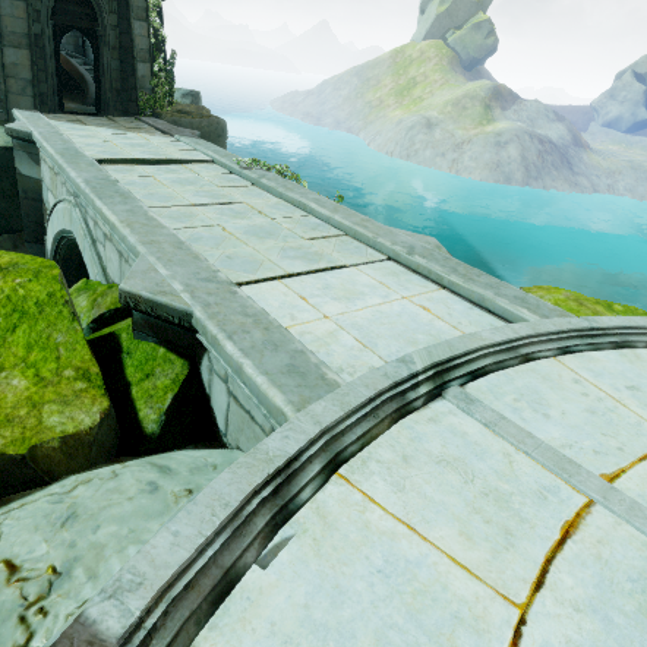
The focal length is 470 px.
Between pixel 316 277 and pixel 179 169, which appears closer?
pixel 316 277

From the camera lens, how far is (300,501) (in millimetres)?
3004

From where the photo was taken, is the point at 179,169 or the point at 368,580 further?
the point at 179,169

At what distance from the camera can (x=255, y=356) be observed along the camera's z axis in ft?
13.3

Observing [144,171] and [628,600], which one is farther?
[144,171]

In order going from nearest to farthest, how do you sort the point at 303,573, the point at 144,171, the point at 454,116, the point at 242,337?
the point at 303,573 < the point at 242,337 < the point at 144,171 < the point at 454,116

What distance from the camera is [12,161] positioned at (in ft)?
37.7

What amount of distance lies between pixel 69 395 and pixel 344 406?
99.5 inches

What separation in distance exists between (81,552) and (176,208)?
19.2ft

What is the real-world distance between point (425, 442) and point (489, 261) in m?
36.0

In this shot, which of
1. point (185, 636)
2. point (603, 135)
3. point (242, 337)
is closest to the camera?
point (185, 636)

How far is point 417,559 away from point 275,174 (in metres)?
8.70

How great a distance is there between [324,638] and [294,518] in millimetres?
655

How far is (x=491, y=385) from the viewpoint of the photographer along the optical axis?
4.53m

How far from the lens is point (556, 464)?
12.1 feet

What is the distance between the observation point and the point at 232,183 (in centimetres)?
955

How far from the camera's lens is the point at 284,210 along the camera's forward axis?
8.49 metres

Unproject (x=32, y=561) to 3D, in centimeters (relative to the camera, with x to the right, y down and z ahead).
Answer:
(-182, 147, 297)

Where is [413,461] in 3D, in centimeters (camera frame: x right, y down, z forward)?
(64, 98, 352)

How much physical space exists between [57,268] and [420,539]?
4700mm

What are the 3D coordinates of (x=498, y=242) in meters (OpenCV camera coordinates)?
(14.06, -6.73, 38.30)

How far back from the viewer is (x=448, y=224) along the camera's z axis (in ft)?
125

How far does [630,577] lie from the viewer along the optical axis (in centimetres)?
302
